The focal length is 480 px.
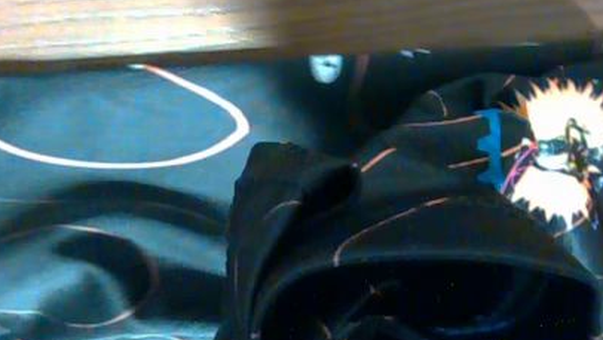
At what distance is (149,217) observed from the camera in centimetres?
15.5

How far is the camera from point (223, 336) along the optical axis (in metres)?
0.080

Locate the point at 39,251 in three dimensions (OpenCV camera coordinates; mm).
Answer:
(-86, 27, 153)

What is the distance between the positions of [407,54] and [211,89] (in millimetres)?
60

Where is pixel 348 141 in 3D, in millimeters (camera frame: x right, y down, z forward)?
(14, -9, 150)

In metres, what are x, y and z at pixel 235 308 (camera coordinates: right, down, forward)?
(-0.011, 0.022, 0.077)

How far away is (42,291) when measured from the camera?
0.155 metres

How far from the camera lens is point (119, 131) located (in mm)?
145

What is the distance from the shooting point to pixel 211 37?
14.3 centimetres

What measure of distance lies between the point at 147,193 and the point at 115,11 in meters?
0.056

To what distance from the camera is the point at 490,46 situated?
0.147m

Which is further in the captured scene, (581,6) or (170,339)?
(170,339)

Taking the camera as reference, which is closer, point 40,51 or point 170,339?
point 40,51

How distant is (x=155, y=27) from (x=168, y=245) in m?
0.070

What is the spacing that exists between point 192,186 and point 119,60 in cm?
4.5

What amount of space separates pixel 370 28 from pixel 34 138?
4.22 inches

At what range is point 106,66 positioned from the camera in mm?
145

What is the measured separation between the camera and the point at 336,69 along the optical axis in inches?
5.71

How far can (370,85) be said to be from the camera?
147 mm

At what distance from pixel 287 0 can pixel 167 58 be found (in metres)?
0.040
